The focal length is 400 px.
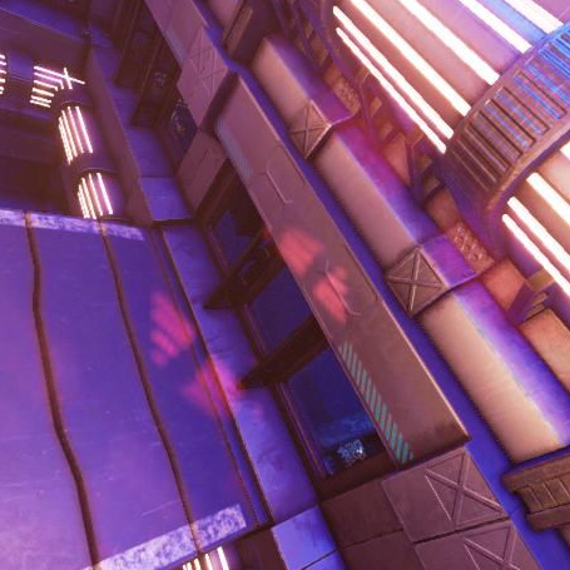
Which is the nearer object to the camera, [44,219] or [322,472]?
[322,472]

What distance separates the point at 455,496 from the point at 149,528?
247cm

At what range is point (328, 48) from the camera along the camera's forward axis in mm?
3364

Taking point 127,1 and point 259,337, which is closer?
point 259,337

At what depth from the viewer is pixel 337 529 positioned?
387 cm

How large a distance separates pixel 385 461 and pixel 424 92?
2.99m

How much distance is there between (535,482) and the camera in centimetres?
234

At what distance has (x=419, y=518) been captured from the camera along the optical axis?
269cm

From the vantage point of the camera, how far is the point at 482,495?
241 cm

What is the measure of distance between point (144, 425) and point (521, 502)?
3.14 meters

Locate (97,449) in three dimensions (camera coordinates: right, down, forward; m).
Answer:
(-1.69, 1.48, 3.41)

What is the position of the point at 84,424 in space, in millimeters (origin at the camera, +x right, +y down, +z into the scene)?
(-1833, 1275, 3482)

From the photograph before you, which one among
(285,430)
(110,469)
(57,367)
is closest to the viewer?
(110,469)

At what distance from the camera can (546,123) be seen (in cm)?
181

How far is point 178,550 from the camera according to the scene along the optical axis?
3.28 metres

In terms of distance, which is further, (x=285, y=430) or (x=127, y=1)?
(x=127, y=1)

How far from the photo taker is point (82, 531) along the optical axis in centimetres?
296

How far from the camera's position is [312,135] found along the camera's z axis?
3905 millimetres

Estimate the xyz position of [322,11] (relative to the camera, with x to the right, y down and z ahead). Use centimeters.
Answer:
(25, -186, 289)

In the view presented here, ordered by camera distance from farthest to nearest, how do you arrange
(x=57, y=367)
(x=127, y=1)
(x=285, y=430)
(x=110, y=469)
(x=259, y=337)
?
1. (x=127, y=1)
2. (x=259, y=337)
3. (x=285, y=430)
4. (x=57, y=367)
5. (x=110, y=469)

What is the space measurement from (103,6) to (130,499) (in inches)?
351

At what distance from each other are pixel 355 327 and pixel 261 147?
2111 millimetres

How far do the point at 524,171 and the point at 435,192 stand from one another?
4.52 ft
